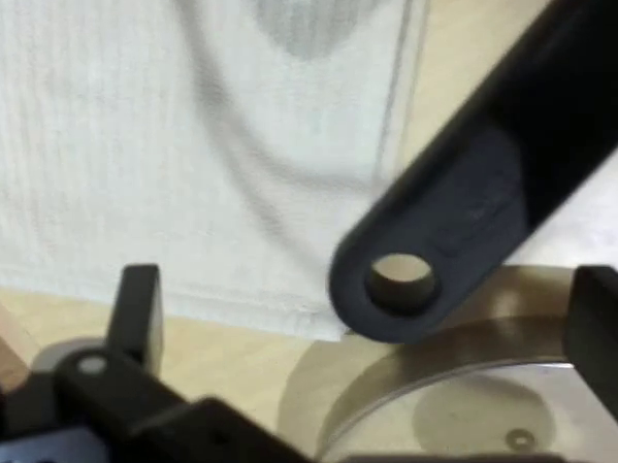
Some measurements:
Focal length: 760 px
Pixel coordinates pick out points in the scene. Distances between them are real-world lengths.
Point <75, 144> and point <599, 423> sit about 23.2 cm from each other.
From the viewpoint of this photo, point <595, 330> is 15.7 cm away.
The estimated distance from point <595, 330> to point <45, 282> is 22.5 cm.
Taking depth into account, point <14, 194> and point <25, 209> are 0.7 cm apart.
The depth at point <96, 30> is 25.5 cm.
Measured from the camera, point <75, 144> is 27.8 cm away.
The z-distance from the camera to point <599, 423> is 31.4 cm.
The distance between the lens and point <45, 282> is 30.8 cm.
